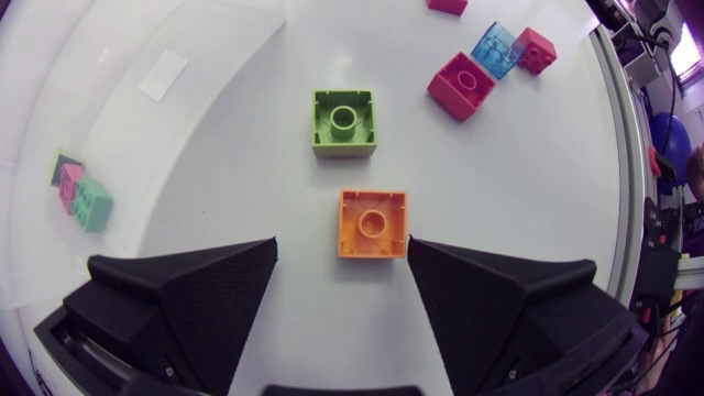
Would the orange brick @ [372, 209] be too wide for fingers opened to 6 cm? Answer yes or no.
no

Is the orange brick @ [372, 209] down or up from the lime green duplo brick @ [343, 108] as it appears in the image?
down

